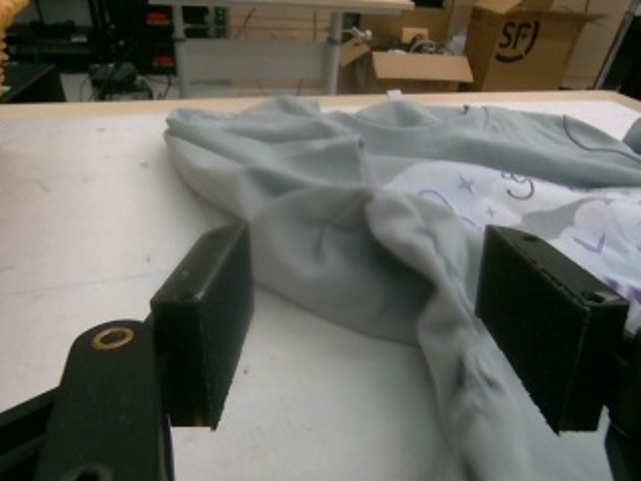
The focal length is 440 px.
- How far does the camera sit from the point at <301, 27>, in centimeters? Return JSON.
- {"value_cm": 211.3}
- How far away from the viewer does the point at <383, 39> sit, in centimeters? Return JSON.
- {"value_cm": 231.9}
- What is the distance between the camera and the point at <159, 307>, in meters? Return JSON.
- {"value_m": 0.069}
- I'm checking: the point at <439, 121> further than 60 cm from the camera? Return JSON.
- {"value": false}
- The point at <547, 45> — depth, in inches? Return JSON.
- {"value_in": 90.1}
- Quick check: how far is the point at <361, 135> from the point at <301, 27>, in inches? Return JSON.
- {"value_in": 80.6}
